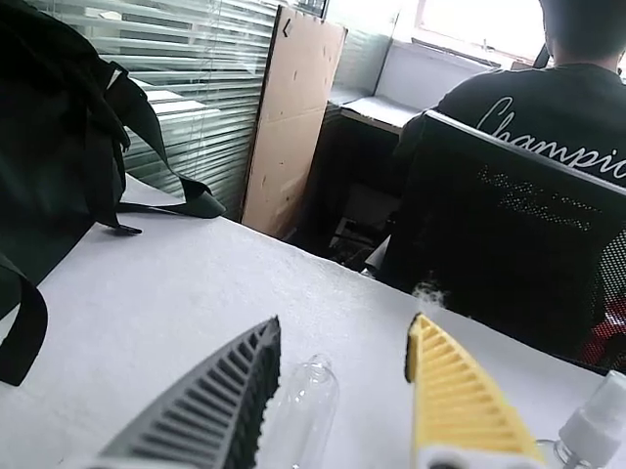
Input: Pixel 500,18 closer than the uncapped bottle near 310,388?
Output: no
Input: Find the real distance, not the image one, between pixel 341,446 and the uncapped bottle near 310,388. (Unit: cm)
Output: 4.5
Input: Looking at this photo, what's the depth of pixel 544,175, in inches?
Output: 18.7
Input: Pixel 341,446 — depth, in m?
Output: 0.311
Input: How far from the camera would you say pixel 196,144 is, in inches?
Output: 34.3
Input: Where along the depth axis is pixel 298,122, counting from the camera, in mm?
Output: 1222
